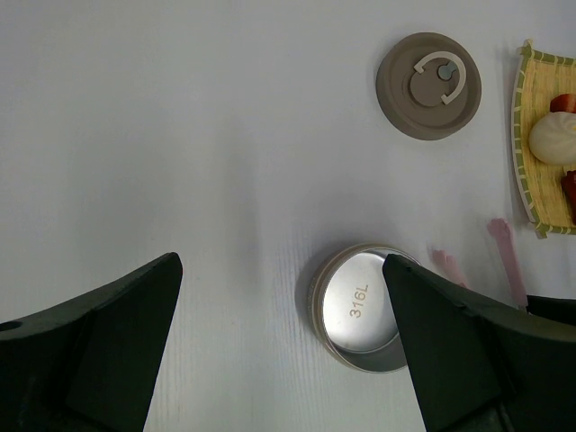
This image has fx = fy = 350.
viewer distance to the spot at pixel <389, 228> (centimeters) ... 37
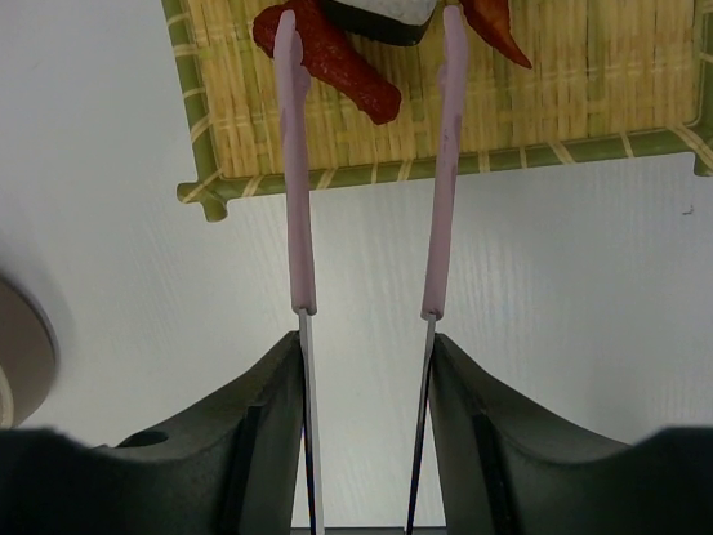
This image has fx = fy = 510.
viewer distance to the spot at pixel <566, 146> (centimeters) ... 20
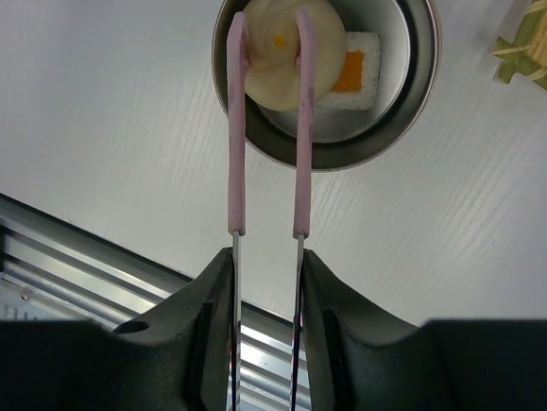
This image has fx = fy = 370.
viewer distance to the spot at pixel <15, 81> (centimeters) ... 27
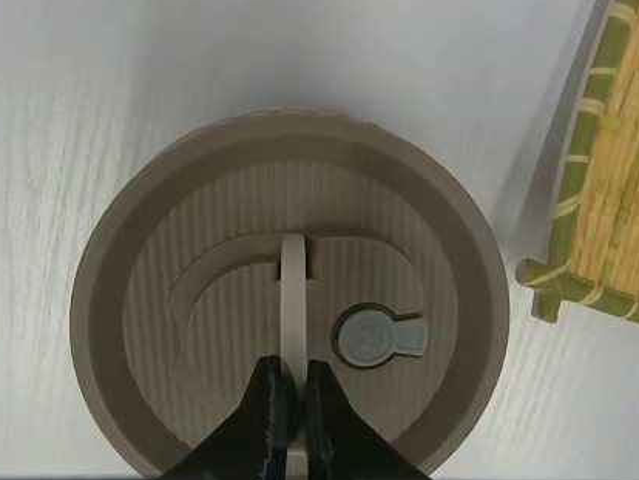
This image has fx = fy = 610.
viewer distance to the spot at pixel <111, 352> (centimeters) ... 16
